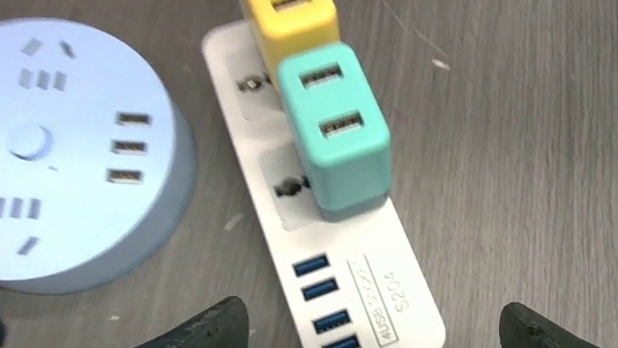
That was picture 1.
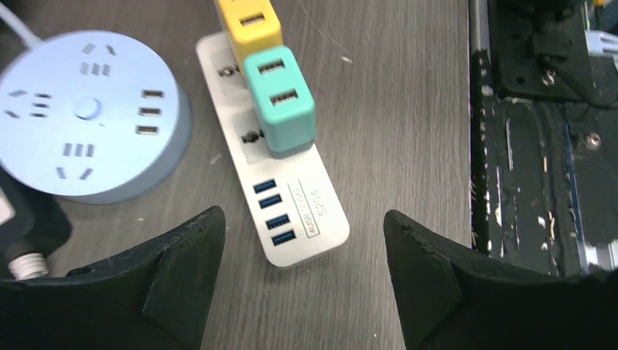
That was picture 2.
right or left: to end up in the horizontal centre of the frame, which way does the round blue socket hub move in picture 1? Right
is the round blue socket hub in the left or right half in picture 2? Left
